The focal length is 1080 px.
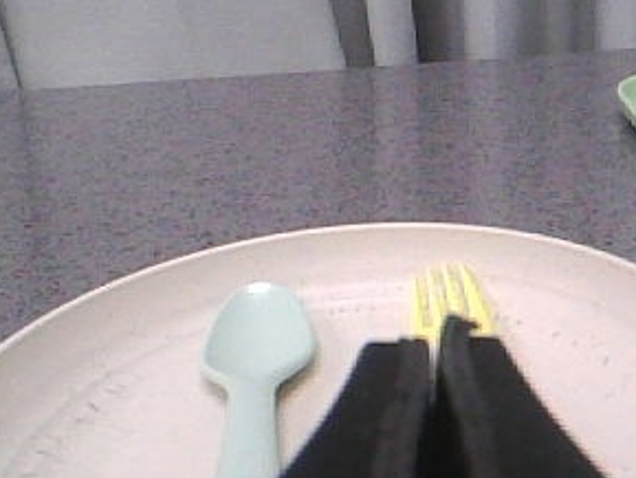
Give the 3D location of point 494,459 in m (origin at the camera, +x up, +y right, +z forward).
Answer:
(-0.019, 0.015, 0.092)

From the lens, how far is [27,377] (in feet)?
1.001

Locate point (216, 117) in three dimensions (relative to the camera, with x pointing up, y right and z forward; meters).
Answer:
(0.064, -0.053, 0.576)

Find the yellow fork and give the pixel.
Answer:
[447, 300]

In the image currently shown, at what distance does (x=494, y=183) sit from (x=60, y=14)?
308 millimetres

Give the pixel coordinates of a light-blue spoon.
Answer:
(254, 384)

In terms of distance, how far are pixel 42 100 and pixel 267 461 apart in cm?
42.0

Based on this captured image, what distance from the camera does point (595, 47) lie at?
65.5 centimetres

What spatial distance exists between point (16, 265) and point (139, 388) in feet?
0.412

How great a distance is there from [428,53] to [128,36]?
0.179 meters

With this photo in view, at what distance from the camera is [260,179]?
1.597ft

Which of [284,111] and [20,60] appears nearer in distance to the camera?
[284,111]

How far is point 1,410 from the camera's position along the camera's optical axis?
0.963 feet

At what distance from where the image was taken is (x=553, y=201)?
16.89 inches

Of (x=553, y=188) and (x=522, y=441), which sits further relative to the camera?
(x=553, y=188)

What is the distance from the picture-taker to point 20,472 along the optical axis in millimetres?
285

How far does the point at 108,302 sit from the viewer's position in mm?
331

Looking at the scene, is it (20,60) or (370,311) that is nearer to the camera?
(370,311)

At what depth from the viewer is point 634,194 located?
427 mm
